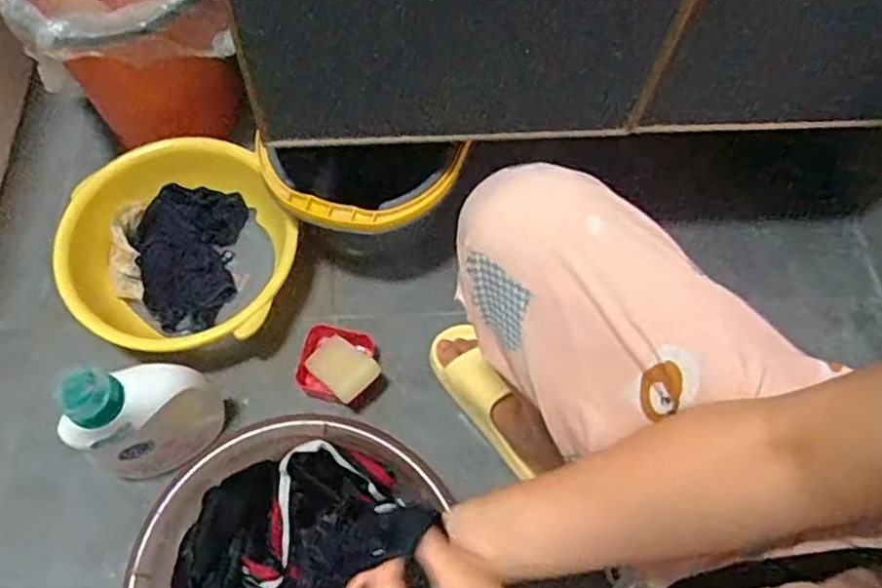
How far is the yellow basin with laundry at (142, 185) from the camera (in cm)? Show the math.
Opposite edges: (52, 245), (297, 245)
Actual span ≈ 33.3 cm
Apparent span = 297 - 52 = 245 px
Focal length ≈ 670 px
Depth = focal length * actual span / apparent span = 670 * 33.3 / 245 = 91.1 cm
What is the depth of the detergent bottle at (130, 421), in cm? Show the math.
Opposite edges: (57, 421), (224, 421)
Actual span ≈ 18.1 cm
Apparent span = 224 - 57 = 167 px
Depth = focal length * actual span / apparent span = 670 * 18.1 / 167 = 72.6 cm
